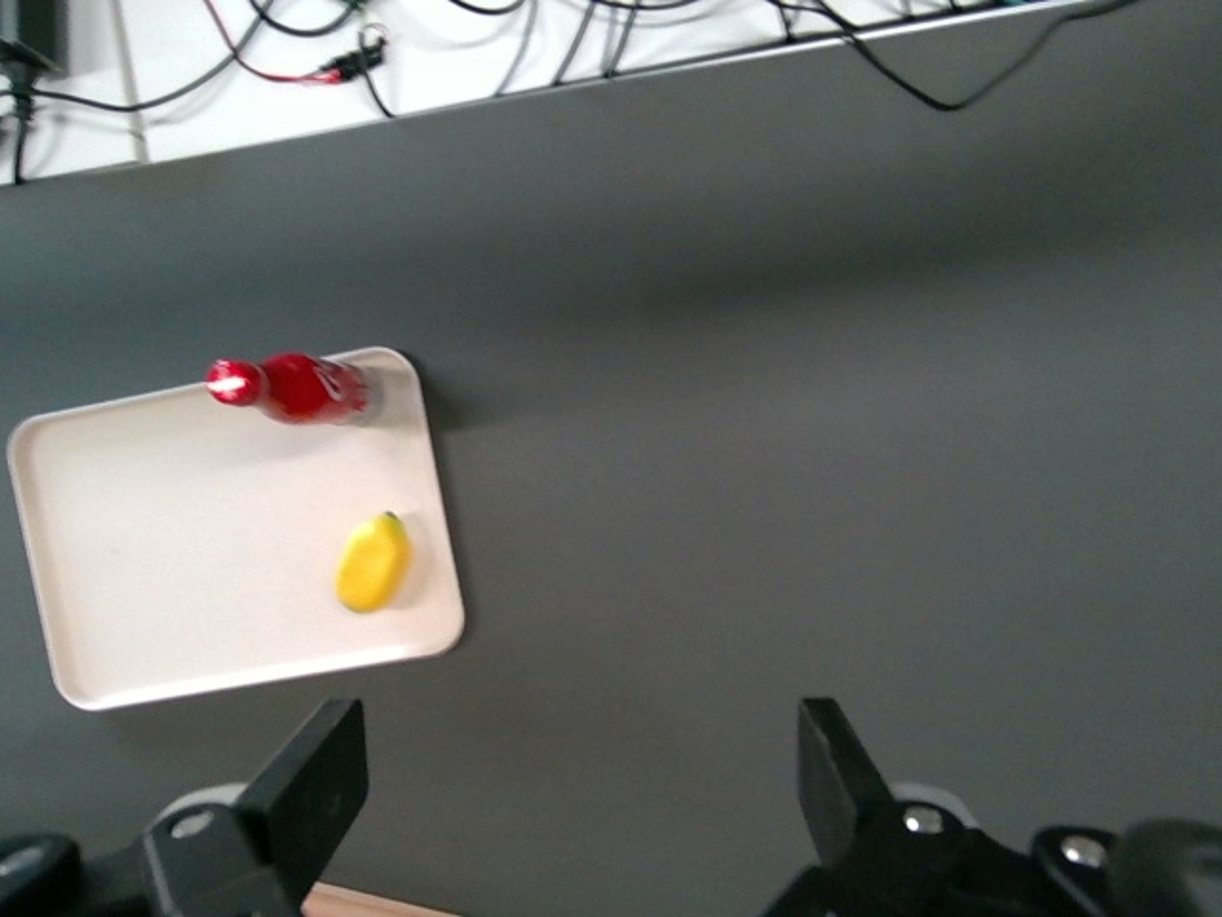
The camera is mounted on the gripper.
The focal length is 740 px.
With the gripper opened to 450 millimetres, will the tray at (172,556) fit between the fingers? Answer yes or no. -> yes
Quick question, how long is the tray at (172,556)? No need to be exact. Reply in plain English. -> close to 380 millimetres
